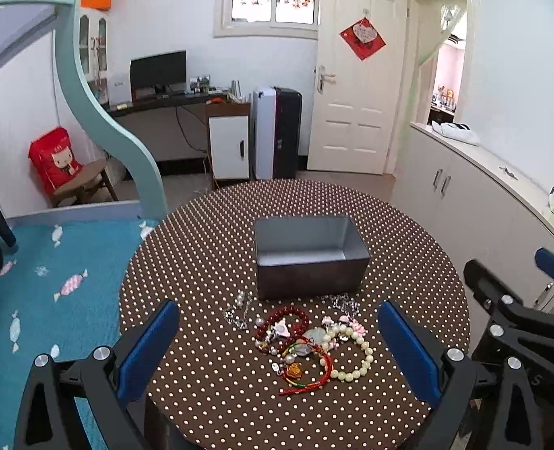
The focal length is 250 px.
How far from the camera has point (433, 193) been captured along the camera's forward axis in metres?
1.063

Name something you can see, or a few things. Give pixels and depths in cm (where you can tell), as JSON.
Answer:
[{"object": "grey metal box", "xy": [311, 251], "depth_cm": 38.9}, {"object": "dark red bead bracelet", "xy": [284, 322]}, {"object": "round brown polka-dot table", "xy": [207, 380], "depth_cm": 21.8}, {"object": "red cord bracelet", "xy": [311, 380]}, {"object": "silver chain", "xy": [238, 310]}, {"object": "cream pearl bracelet", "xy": [354, 356]}]

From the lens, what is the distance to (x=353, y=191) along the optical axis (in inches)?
22.33

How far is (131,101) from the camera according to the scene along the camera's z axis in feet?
5.400

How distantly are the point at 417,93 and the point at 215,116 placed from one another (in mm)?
1871

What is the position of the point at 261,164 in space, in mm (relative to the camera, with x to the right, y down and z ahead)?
(-117, -474, 1881)

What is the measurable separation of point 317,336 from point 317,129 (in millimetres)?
2117

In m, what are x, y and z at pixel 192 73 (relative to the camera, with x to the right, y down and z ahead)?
(-0.720, -1.300, 1.737)

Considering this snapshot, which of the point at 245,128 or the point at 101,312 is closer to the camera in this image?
the point at 101,312

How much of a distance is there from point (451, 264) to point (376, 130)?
82.71 inches

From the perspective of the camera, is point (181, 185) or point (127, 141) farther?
point (181, 185)

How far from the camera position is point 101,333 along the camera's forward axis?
0.491 m

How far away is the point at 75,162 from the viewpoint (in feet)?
4.281

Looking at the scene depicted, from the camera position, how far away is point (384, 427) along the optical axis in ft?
0.564

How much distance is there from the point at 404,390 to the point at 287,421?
136mm

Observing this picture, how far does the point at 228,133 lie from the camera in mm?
1553

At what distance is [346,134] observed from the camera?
2142 mm

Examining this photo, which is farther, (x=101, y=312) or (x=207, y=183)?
(x=207, y=183)
